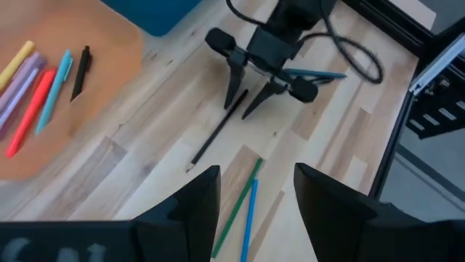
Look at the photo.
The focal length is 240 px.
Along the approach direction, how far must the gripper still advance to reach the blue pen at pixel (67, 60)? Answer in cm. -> 26.7 centimeters.
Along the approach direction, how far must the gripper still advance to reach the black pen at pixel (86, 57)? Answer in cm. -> 27.7 centimeters.
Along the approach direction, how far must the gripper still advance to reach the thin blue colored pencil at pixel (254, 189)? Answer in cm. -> 21.6 centimeters.
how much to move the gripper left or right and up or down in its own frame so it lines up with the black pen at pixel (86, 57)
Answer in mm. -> Left: 239 millimeters, up: 42 millimeters.
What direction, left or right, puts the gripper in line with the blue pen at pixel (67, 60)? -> Left.
